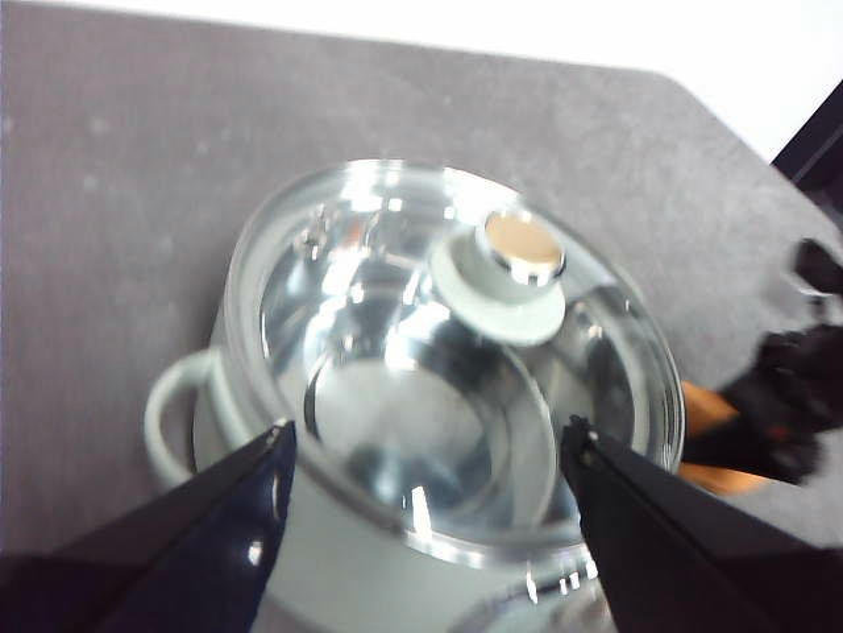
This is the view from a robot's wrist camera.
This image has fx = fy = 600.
Query: Report the distance the knob at (507, 271) lies ahead of the fingertips along the gripper's heading. Report lengths in mm. Just the number.
Result: 135
Query: How far is the lid at (397, 318) from my fingertips? Report lengths in mm. Just the number.
Result: 278
Query: Left or right of the gripper: the knob at (507, 271)?
Result: right
